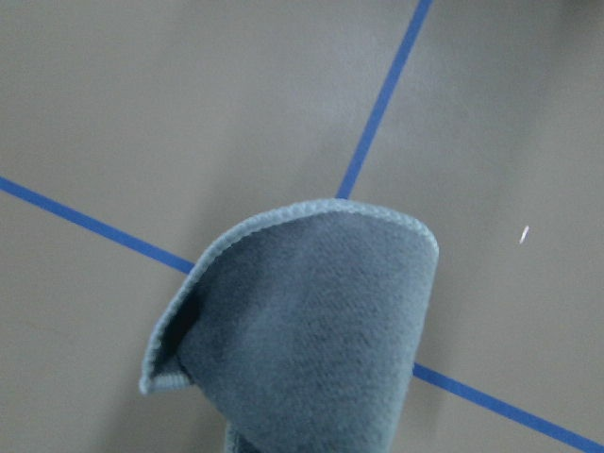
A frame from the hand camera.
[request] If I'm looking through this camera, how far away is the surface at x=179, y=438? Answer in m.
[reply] ~0.343 m
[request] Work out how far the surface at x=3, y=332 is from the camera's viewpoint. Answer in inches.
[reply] ~14.0 in
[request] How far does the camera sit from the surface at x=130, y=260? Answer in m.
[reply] ~0.360 m
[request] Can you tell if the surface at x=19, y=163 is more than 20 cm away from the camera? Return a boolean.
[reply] true
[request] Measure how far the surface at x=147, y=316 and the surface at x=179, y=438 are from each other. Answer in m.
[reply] ~0.098 m
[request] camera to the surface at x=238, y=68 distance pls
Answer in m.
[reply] ~0.375 m
